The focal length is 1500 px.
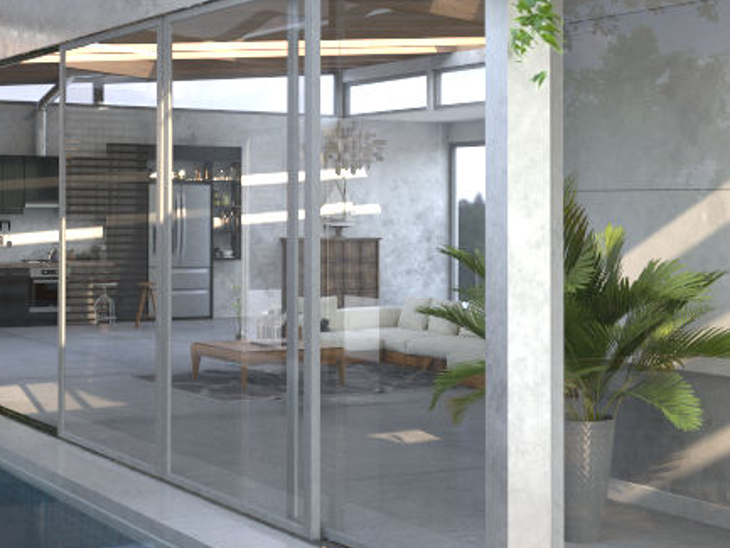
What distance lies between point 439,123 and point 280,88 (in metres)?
1.34

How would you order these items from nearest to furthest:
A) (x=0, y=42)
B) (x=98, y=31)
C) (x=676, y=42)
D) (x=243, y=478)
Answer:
1. (x=676, y=42)
2. (x=243, y=478)
3. (x=98, y=31)
4. (x=0, y=42)

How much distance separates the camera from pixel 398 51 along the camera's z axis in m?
6.64

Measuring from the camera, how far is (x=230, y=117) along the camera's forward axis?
795 cm

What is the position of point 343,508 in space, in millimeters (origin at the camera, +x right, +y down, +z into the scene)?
(-105, 1116, 7151)

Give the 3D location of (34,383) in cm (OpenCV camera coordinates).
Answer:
(-300, 99, 1353)

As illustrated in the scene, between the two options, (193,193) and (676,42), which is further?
(193,193)

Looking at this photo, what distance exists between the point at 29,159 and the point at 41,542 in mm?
13239

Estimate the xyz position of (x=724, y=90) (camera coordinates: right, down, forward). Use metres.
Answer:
(1.54, -0.79, 6.43)

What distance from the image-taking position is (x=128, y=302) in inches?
364

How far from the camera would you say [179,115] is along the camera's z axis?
8534mm

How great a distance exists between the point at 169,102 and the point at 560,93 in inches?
131

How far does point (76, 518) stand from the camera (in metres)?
8.01

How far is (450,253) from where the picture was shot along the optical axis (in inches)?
249

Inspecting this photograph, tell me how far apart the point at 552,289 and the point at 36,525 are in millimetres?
3349

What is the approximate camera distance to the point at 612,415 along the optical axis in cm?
617

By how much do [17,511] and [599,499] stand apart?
138 inches

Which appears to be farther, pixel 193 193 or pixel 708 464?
pixel 193 193

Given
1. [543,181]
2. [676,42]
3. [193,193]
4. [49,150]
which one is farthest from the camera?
[49,150]

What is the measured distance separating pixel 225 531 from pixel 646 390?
235 centimetres

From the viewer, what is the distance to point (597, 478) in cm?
614

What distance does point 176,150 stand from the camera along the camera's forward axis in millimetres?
8582

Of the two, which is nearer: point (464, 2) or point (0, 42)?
point (464, 2)
